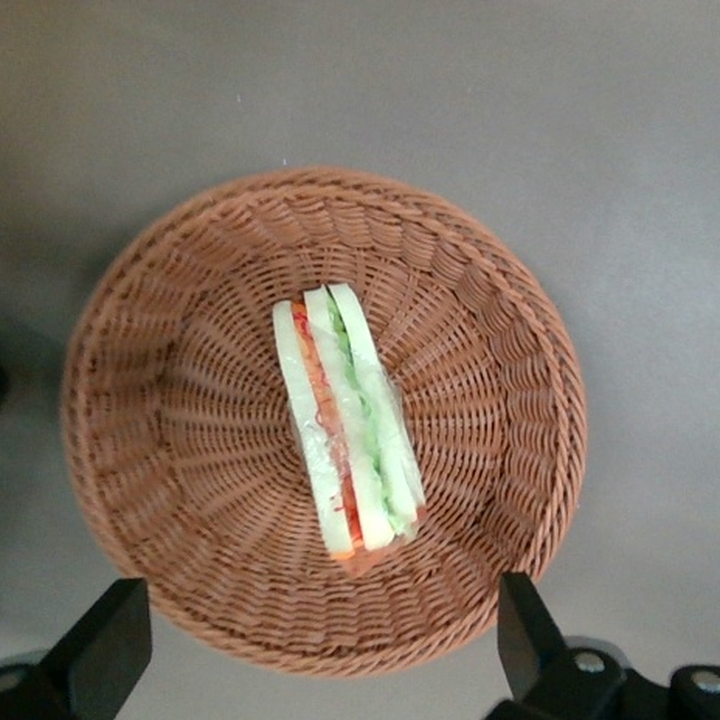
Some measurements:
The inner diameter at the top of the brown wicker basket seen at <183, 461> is 0.273 metres.
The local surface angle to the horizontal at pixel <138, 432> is 61°.
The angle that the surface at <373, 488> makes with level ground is 43°.
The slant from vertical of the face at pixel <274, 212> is 32°.
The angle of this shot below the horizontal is 78°.
